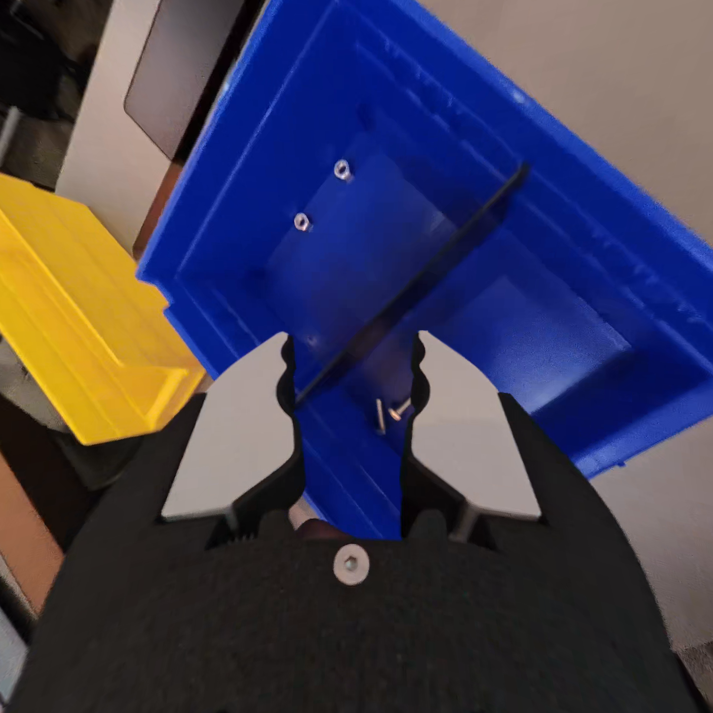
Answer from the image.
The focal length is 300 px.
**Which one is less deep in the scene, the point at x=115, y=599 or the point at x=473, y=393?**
The point at x=115, y=599

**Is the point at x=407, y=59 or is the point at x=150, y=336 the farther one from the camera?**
The point at x=150, y=336

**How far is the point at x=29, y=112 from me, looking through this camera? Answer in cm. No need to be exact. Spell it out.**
One hundred forty-two centimetres

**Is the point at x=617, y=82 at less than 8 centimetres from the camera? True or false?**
False

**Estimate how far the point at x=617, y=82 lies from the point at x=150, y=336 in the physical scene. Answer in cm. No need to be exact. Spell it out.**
Thirty-nine centimetres

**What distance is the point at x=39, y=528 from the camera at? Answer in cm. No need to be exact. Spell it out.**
Twenty-eight centimetres

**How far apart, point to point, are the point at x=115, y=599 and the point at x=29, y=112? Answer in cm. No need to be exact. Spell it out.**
Two hundred thirty-eight centimetres

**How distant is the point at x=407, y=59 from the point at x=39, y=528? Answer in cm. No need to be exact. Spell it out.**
Forty-six centimetres

